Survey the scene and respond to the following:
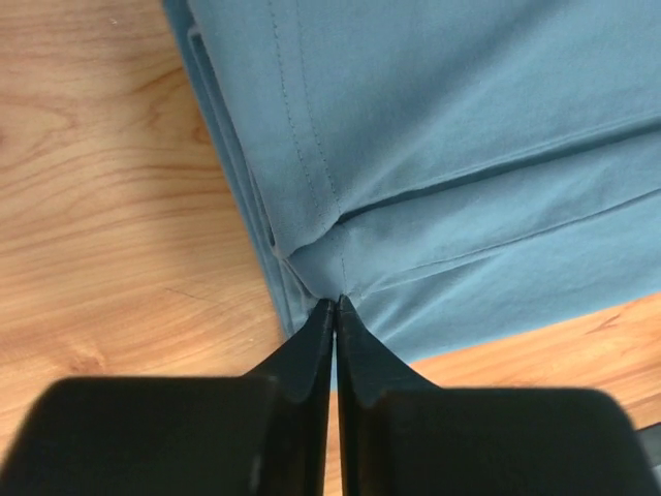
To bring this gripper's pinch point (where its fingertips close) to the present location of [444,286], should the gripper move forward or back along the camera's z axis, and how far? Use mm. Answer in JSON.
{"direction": "forward", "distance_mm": 28}

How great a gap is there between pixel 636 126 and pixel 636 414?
1.088 ft

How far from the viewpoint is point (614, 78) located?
14.1 cm

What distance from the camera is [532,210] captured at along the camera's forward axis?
16.1cm

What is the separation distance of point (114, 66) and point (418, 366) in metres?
0.193

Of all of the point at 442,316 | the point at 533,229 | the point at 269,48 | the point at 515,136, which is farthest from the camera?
the point at 442,316

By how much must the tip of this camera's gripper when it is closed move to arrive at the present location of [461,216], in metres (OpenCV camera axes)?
(0.048, -0.034, 0.005)

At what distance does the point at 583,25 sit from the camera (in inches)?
5.00

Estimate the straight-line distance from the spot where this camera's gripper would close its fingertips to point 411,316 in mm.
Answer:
48

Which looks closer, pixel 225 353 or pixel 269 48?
pixel 269 48

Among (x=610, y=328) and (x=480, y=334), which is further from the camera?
(x=610, y=328)

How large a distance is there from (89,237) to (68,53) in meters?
0.055

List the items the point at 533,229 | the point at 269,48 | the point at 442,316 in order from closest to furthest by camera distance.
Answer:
the point at 269,48, the point at 533,229, the point at 442,316

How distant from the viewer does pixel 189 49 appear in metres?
0.105

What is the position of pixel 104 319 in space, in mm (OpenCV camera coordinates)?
(-87, 26, 149)

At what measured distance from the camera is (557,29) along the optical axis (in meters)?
0.125

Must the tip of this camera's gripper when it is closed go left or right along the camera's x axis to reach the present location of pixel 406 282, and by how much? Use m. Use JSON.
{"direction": "right", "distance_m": 0.030}

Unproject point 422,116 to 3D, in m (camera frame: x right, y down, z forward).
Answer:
(0.027, -0.043, 0.129)

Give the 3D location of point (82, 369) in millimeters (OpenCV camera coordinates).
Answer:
(-103, 48, 161)

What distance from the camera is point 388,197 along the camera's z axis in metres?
0.147

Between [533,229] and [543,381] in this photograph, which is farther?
[543,381]

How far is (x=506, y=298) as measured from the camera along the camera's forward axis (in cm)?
19.5

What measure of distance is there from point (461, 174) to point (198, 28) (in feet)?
0.320

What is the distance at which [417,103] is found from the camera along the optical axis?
0.126 metres

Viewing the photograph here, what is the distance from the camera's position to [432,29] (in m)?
0.116

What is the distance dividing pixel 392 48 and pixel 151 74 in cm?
6.8

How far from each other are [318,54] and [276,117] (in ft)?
0.069
